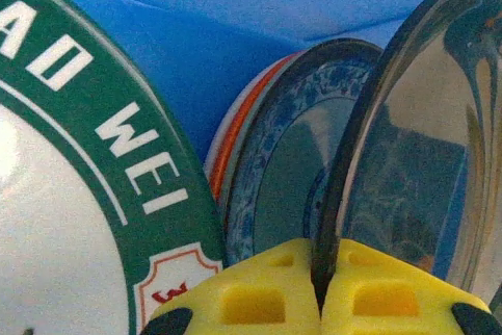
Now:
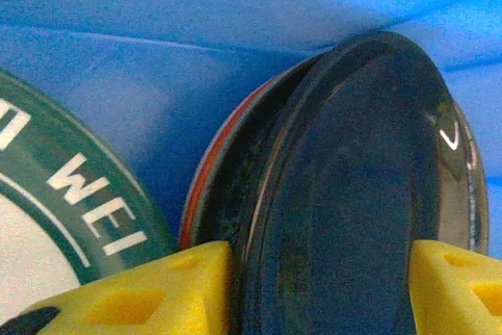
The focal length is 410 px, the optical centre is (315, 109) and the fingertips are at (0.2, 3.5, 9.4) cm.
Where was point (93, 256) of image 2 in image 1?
[131, 213]
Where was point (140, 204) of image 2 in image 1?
[186, 161]
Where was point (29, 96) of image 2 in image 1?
[91, 34]
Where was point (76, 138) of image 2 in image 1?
[131, 86]
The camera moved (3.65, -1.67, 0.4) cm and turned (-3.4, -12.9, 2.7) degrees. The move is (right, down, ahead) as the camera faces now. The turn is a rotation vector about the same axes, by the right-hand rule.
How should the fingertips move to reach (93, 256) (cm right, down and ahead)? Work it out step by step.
Same point in image 1: (131, 213)
Lens distortion: small
Without the rotation = (131, 213) rotated by (3.4, 12.9, -2.7) degrees = (239, 187)
Shift in x = 239 - 93 = 146 px
Pixels from centre = 239 - 315 = -76 px
Depth = (focal length * move right - pixels from centre * move ahead) / shift = (410 * 3.65 - (-76) * 0.4) / 146 = (1496.5 - (-30.4)) / 146 = 1526.9 / 146 = 10.5 cm
Right of the camera = (x - centre x) * depth / focal length = (93 - 315) * 10.5 / 410 = -5.7 cm
Down from the camera = (y - centre y) * depth / focal length = (256 - 109) * 10.5 / 410 = 3.8 cm
From the fingertips = (right, down, depth) - fingertips = (-5.7, 3.8, 10.5) - (0.2, 3.5, 9.4) = (-5.9, 0.3, 1.1) cm
Between the fingers? no
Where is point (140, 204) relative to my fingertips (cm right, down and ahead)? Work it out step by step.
Same point in image 1: (186, 161)
Lens distortion: small
Without the rotation = (186, 161) rotated by (3.4, 12.9, -2.7) degrees = (285, 138)
Shift in x = 285 - 140 = 145 px
Pixels from centre = 285 - 315 = -30 px
Depth = (focal length * move right - pixels from centre * move ahead) / shift = (410 * 3.65 - (-30) * 0.4) / 145 = (1496.5 - (-12)) / 145 = 1508.5 / 145 = 10.4 cm
Right of the camera = (x - centre x) * depth / focal length = (140 - 315) * 10.4 / 410 = -4.4 cm
Down from the camera = (y - centre y) * depth / focal length = (204 - 109) * 10.4 / 410 = 2.4 cm
From the fingertips = (right, down, depth) - fingertips = (-4.4, 2.4, 10.4) - (0.2, 3.5, 9.4) = (-4.6, -1.1, 1.0) cm
Between the fingers? maybe
